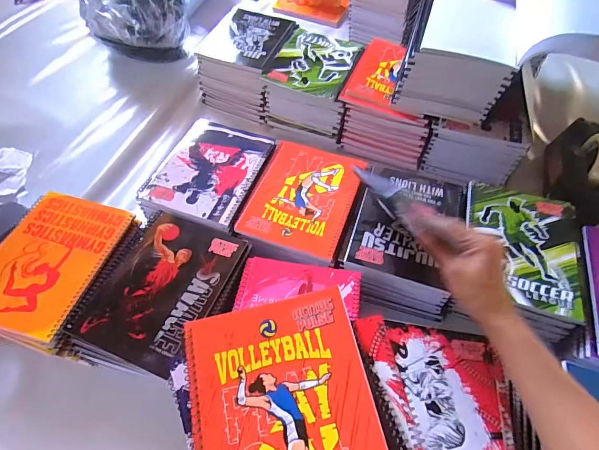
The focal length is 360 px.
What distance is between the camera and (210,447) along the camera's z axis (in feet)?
0.95

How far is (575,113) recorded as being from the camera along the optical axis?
0.79 meters

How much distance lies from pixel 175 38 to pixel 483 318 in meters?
0.77

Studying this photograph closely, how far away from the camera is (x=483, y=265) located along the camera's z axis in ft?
1.16

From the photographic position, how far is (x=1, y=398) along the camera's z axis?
461 millimetres

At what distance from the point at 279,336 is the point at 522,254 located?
38.0cm

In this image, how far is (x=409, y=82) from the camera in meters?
0.60

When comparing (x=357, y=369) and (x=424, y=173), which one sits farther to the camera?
(x=424, y=173)

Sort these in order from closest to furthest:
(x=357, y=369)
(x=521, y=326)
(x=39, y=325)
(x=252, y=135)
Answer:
(x=357, y=369)
(x=521, y=326)
(x=39, y=325)
(x=252, y=135)

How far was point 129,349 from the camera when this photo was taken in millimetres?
431

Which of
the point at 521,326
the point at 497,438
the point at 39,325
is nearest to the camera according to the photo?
the point at 521,326

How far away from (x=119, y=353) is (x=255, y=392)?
211 millimetres

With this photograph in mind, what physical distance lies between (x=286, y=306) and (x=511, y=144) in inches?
19.20

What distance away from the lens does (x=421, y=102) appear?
0.62 m

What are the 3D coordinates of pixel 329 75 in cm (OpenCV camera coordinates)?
(5.8, -28.2, 69.0)

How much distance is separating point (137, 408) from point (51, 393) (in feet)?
0.36

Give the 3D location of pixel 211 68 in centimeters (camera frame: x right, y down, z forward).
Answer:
(-18.1, -32.3, 75.0)

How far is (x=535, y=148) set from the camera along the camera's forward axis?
0.74 m

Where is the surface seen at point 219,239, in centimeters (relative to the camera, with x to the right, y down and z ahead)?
(-11.4, 2.1, 51.4)

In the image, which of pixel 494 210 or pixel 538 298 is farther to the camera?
pixel 494 210

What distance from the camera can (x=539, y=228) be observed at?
0.53 metres

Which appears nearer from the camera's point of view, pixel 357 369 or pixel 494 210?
pixel 357 369

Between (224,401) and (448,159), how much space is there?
560 millimetres
